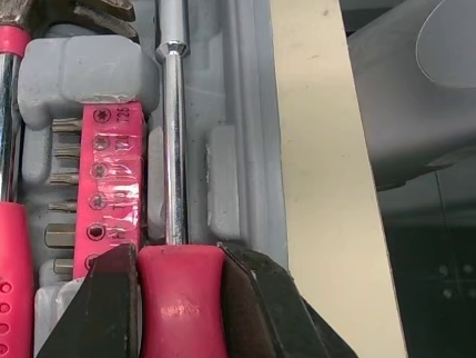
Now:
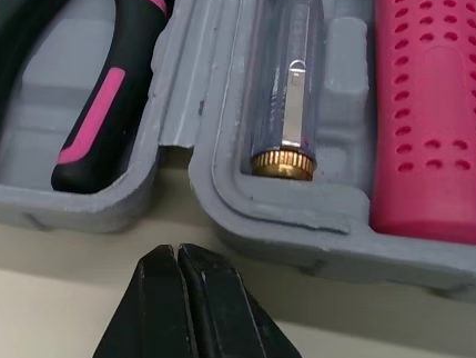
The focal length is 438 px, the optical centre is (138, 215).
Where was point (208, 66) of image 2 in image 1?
out of view
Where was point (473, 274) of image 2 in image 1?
out of view
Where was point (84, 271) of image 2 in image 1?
out of view
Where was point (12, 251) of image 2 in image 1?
out of view
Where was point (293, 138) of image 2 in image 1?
out of view
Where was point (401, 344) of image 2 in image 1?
out of view
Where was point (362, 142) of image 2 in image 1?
out of view
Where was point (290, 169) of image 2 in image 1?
out of view
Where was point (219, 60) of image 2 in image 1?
out of view
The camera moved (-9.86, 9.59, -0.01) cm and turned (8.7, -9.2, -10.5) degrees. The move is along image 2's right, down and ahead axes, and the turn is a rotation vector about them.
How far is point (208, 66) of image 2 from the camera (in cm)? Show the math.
Match in image 1: out of view, so can't triangulate
Estimated depth ≈ 10.0 cm
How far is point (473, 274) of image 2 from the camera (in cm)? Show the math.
Match in image 1: out of view, so can't triangulate
Estimated depth ≈ 7.2 cm
